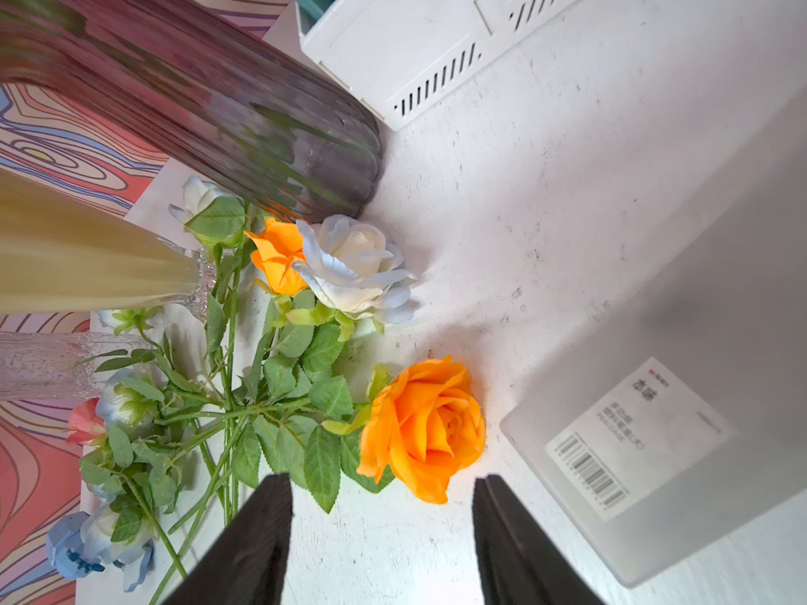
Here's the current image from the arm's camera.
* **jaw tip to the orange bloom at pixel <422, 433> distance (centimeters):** 7.2
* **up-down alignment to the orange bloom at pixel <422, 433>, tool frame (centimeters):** down by 3.9
